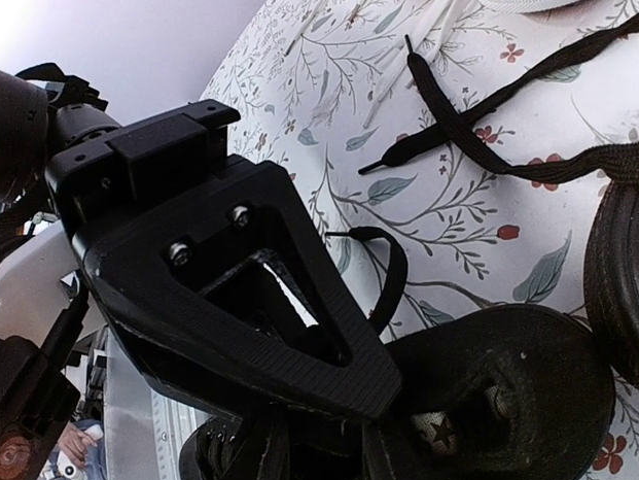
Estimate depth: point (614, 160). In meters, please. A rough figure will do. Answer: 0.06 m
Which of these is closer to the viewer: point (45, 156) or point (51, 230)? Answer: Point (51, 230)
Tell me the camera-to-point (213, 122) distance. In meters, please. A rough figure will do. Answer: 0.10 m
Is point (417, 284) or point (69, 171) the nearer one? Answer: Point (69, 171)
